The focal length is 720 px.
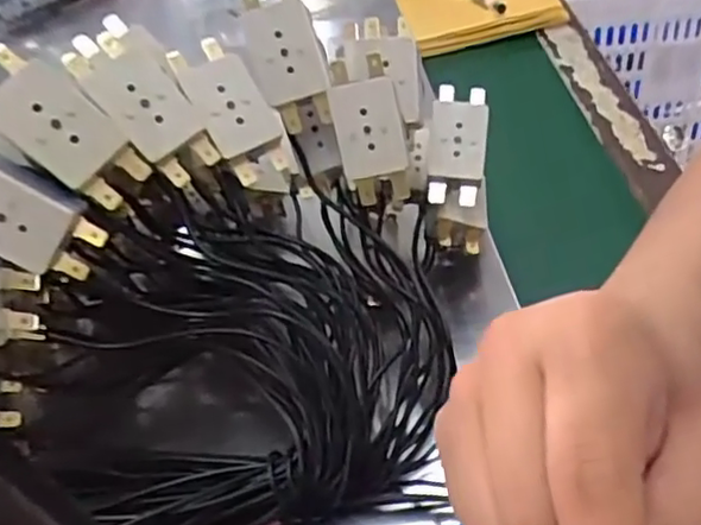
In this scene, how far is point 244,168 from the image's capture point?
307 mm

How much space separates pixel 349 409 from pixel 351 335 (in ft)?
0.102

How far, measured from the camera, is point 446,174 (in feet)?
1.118

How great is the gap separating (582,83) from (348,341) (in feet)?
1.071

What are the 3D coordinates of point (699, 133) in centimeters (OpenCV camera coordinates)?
(54.1, -20.2, 106.6)

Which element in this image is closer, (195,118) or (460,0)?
(195,118)

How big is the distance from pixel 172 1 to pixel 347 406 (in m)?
0.518

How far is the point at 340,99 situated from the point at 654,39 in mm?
805

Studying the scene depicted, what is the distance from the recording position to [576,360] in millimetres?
163

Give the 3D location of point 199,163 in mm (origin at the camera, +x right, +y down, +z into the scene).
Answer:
(-55, -37, 299)

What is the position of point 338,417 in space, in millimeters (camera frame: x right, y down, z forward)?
(-4, 66, 306)

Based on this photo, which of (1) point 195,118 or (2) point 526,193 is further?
(2) point 526,193

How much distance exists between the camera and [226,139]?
0.993 feet

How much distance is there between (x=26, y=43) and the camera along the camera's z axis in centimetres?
67.4

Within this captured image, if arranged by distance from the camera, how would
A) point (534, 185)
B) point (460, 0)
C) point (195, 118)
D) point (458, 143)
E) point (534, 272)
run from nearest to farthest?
point (195, 118) < point (458, 143) < point (460, 0) < point (534, 185) < point (534, 272)

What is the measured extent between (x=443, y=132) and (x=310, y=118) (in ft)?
0.202

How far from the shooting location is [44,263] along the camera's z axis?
0.911 ft

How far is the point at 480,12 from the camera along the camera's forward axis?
59.4cm

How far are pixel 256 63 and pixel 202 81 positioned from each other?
23mm

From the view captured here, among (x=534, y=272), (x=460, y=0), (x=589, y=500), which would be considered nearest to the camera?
(x=589, y=500)

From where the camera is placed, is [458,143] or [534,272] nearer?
[458,143]

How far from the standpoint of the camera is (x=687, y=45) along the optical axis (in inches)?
37.84

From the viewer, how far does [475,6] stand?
1.968 feet
